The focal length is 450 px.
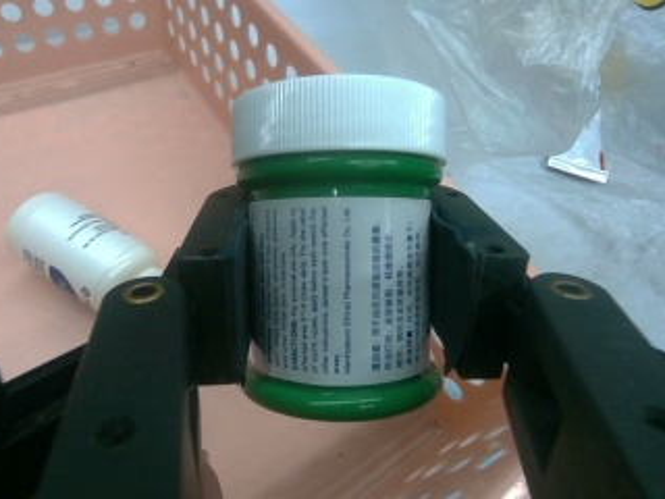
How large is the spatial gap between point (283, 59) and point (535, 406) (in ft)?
0.49

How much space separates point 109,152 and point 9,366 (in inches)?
4.40

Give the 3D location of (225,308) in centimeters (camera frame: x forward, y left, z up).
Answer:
(7.4, 1.8, -1.0)

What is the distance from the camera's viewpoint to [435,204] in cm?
8.3

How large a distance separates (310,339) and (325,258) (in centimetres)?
1.7

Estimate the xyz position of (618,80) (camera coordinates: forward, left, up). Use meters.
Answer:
(0.328, -0.202, 0.120)

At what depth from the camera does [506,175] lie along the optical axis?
0.26m

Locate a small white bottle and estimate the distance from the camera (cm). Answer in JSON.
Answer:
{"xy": [82, 250], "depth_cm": 15.7}

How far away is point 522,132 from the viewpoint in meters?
0.28

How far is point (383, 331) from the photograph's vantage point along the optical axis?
0.08m

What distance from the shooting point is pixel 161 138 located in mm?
233

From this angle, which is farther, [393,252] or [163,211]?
[163,211]

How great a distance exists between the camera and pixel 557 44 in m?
0.34

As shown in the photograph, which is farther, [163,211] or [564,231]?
[564,231]

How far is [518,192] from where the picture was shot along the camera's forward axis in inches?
9.93

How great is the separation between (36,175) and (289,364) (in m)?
0.19

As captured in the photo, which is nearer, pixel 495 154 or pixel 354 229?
pixel 354 229

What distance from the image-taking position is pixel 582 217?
24.9cm
